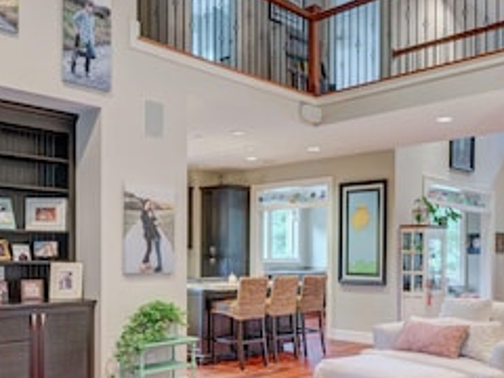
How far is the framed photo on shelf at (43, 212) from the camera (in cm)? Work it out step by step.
Edge pixels: (24, 214), (68, 214)
Real span ≈ 35.3 cm
Span in the image = 68 - 24 = 44 px
Focal length ≈ 580 px
Depth = focal length * real span / span in the image = 580 * 35.3 / 44 = 465.3 cm
